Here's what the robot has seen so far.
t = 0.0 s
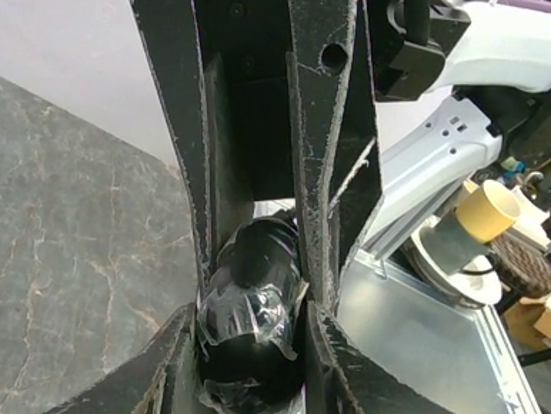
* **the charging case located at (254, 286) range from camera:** 13 cm
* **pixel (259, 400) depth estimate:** 12 cm
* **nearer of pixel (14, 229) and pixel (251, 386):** Pixel (251, 386)
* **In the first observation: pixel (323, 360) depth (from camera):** 10 cm
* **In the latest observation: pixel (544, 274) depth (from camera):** 177 cm
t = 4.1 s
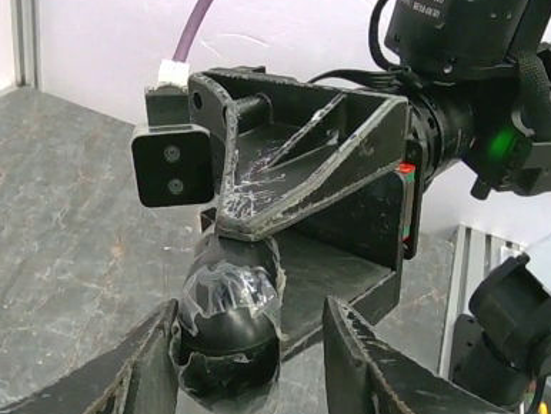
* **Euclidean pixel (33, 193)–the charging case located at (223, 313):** 61 cm
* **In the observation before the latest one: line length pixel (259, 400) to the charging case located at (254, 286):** 3 cm
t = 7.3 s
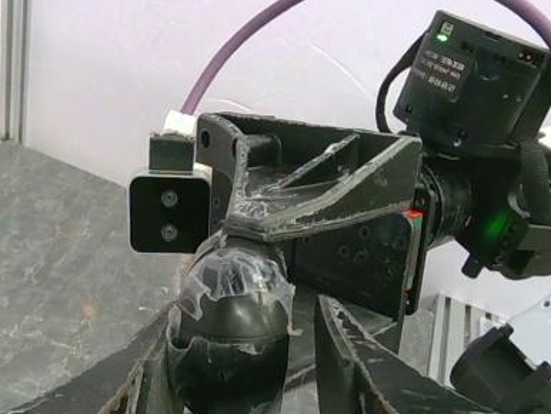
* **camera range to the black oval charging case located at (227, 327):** 11 cm
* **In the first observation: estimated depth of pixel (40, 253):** 52 cm
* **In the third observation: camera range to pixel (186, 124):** 30 cm
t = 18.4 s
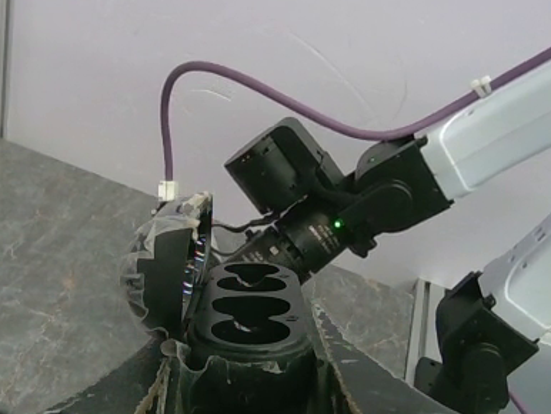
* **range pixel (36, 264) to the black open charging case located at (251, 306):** 54 cm
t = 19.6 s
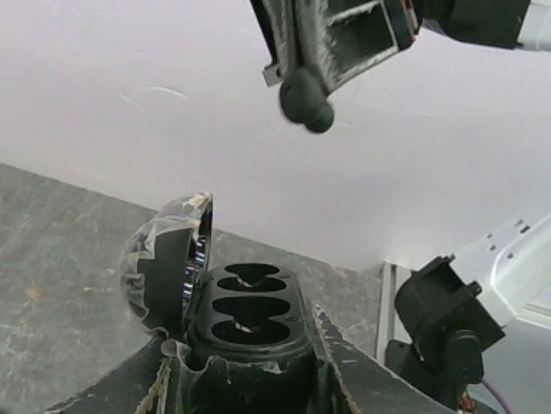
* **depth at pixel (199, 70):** 78 cm
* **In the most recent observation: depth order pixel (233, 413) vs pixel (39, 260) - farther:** Pixel (39, 260)
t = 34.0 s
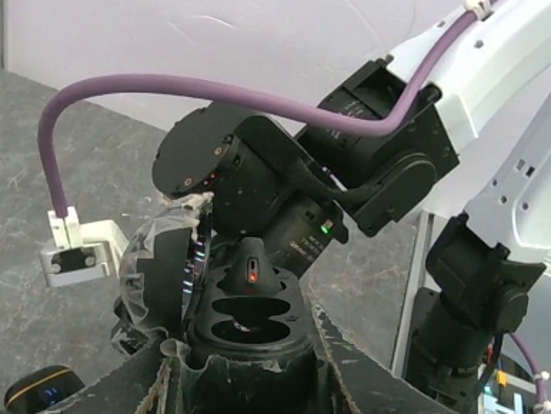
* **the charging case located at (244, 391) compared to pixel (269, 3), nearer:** The charging case located at (244, 391)
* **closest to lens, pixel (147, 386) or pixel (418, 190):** Pixel (147, 386)
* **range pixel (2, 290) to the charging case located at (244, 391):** 45 cm
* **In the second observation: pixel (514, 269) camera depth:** 49 cm
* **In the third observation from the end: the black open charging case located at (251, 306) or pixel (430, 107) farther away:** Pixel (430, 107)
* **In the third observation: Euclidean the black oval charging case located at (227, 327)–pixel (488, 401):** 41 cm
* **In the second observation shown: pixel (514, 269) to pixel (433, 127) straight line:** 27 cm
